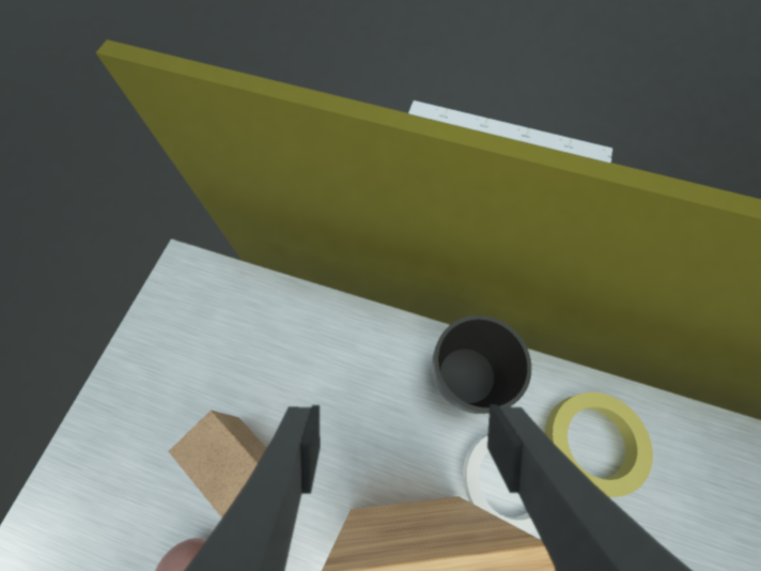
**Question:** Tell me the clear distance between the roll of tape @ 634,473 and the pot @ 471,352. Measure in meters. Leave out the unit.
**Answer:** 0.06

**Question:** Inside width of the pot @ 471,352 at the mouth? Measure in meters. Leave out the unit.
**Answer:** 0.09

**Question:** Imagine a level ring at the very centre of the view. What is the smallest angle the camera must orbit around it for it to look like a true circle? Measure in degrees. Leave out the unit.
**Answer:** 23

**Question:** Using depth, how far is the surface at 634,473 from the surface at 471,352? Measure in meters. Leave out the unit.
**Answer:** 0.21

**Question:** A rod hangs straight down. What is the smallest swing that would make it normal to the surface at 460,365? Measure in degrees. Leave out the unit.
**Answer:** 0

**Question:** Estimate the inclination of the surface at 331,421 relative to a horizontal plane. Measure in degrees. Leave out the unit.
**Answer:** 0

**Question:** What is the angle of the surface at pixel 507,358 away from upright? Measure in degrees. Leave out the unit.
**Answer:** 10

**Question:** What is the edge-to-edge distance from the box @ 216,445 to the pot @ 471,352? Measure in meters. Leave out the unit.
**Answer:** 0.19

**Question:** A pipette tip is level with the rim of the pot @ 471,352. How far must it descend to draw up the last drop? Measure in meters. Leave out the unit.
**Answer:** 0.08

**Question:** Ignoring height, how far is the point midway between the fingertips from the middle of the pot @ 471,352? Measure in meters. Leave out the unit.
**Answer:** 0.13

